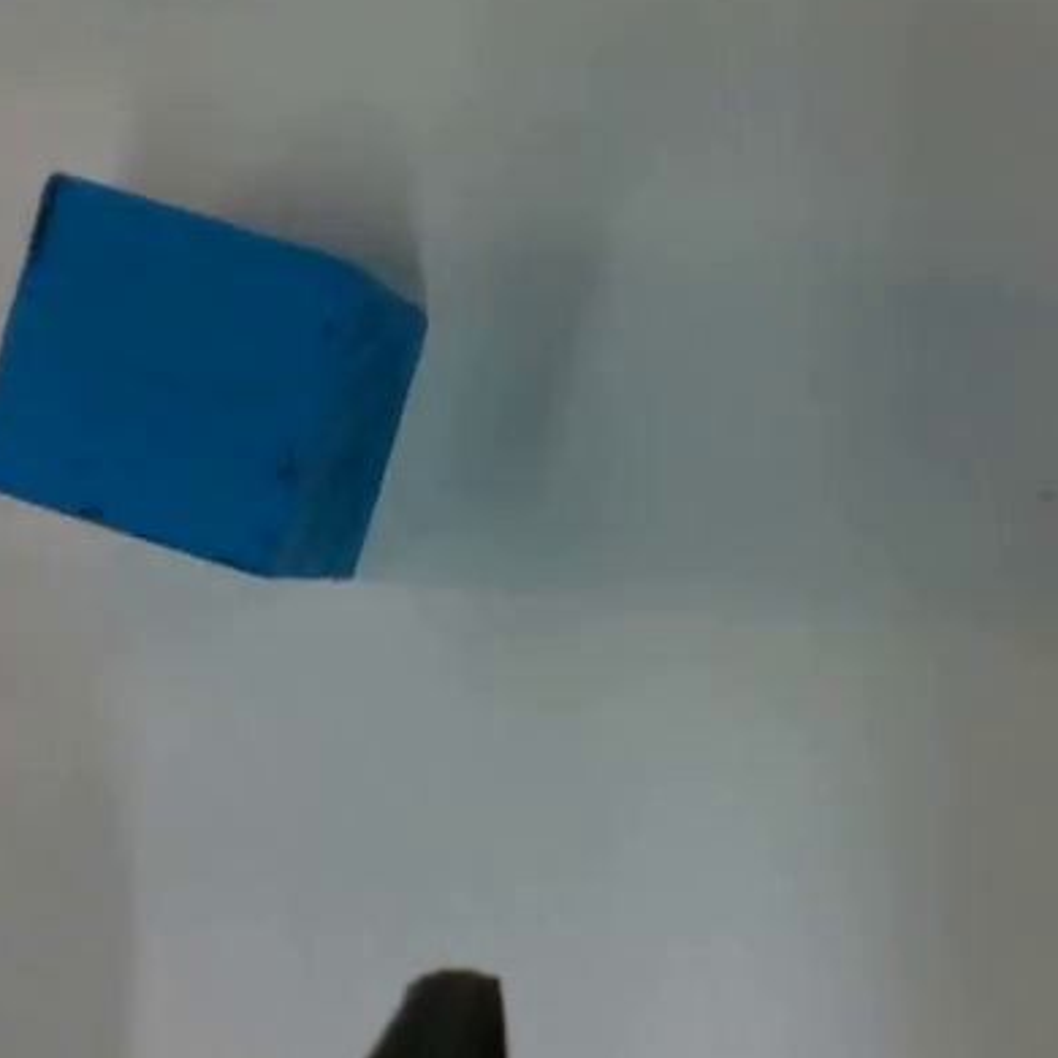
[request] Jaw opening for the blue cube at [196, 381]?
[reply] I'd put it at 6.3 centimetres.
